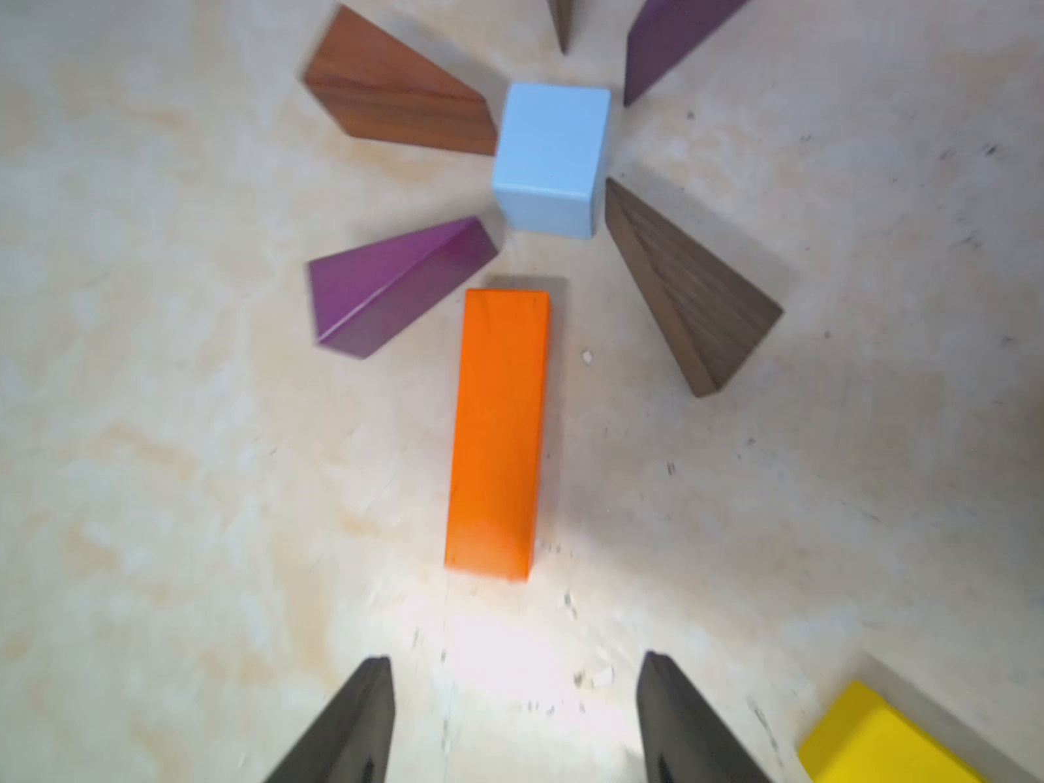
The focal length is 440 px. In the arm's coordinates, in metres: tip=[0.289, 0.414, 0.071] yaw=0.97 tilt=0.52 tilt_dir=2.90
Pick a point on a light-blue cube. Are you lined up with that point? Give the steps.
Light-blue cube: pixel (549, 158)
Where the gripper would land: (553, 579)
Error right in the image: about 0.000 m
Error up in the image: about 0.118 m
Image right, in the arm's axes = (cos(yaw), sin(yaw)) = (cos(0.97), sin(0.97)) = (0.565, 0.825)
Image up, in the arm's axes = (-sin(yaw), cos(yaw)) = (-0.825, 0.565)
Move = error right * image right + error up * image up = 0.000 * (0.565, 0.825) + 0.118 * (-0.825, 0.565) = (-0.097, 0.067) m
Goal = tip + move = (0.289, 0.414) + (-0.097, 0.067) = (0.192, 0.481) m
Length of the move = sqrt((-0.097)^2 + 0.067^2) = 0.118 m
Lined up (within 0.02 m)? 0.118 >= 0.02, so no
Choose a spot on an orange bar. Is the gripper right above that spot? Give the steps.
Orange bar: pixel (498, 434)
Where the gripper would land: (553, 579)
Error right in the image: about -0.016 m
Error up in the image: about 0.046 m
Image right, in the arm's axes = (cos(yaw), sin(yaw)) = (cos(0.97), sin(0.97)) = (0.565, 0.825)
Image up, in the arm's axes = (-sin(yaw), cos(yaw)) = (-0.825, 0.565)
Move = error right * image right + error up * image up = -0.016 * (0.565, 0.825) + 0.046 * (-0.825, 0.565) = (-0.047, 0.013) m
Goal = tip + move = (0.289, 0.414) + (-0.047, 0.013) = (0.242, 0.427) m
Length of the move = sqrt((-0.047)^2 + 0.013^2) = 0.049 m
Lined up (within 0.02 m)? 0.049 >= 0.02, so no
